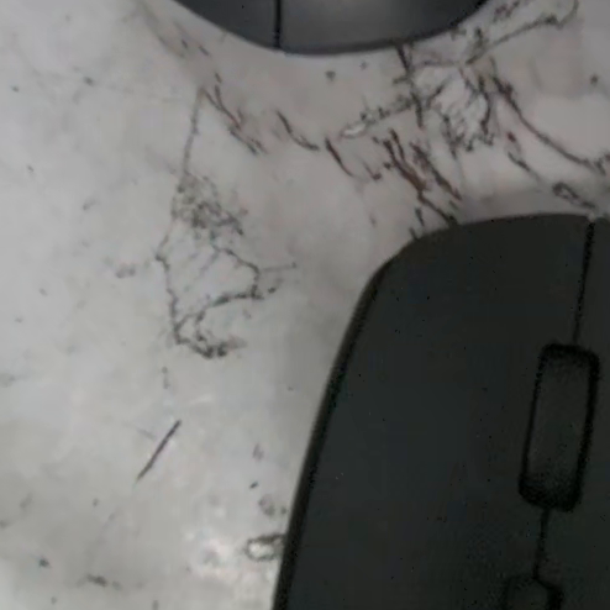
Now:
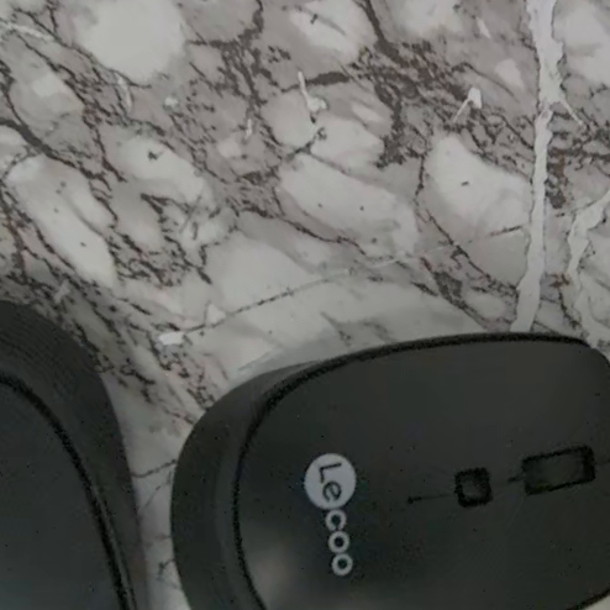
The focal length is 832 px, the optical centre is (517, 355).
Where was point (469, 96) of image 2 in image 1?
out of view
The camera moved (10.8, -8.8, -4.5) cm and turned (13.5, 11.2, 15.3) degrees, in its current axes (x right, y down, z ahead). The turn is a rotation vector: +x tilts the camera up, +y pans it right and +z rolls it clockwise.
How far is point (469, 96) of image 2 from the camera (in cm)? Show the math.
Match in image 1: out of view, so can't triangulate
Depth by eye ≈ 20.6 cm
